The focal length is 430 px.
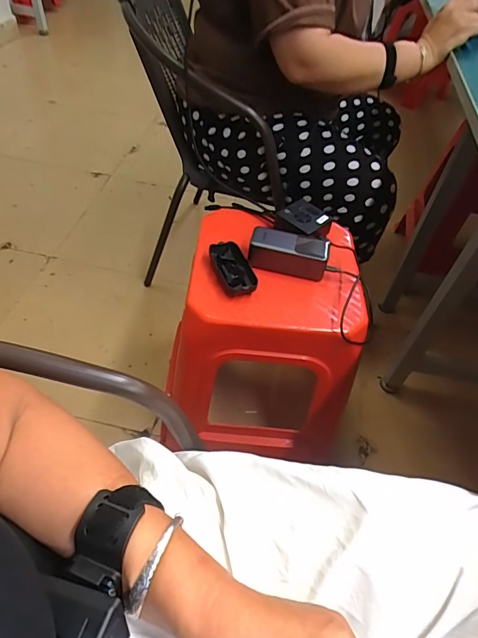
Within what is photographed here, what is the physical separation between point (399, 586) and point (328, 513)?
70mm

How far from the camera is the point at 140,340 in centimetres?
126.6

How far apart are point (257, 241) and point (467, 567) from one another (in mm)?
528

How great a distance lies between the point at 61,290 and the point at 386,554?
4.340 feet

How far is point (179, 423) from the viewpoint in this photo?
0.466 metres

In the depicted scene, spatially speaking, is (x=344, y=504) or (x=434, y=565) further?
(x=344, y=504)

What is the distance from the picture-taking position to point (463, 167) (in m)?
1.091

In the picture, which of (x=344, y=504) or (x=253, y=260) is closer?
(x=344, y=504)

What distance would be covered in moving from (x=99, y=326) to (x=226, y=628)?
3.942 feet

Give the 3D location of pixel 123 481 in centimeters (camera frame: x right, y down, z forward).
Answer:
(-8.0, 11.3, 29.7)

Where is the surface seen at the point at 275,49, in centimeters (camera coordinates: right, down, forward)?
(6.3, -47.2, 74.9)

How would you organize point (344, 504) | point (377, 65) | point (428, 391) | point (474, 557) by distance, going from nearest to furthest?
point (474, 557)
point (344, 504)
point (377, 65)
point (428, 391)

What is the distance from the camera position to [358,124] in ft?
3.932

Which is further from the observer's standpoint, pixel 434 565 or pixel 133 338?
pixel 133 338

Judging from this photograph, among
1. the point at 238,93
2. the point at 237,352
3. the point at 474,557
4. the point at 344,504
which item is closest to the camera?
the point at 474,557

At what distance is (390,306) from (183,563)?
50.88 inches

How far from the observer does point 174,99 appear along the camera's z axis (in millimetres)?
1086

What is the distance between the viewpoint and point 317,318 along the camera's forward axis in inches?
26.65

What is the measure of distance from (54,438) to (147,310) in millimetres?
1050

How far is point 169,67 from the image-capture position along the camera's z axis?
0.895 meters

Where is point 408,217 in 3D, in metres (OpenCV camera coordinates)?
(0.643, -0.386, 1.624)

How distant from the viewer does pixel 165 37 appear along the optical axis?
1.194 metres

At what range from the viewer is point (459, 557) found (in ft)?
1.018
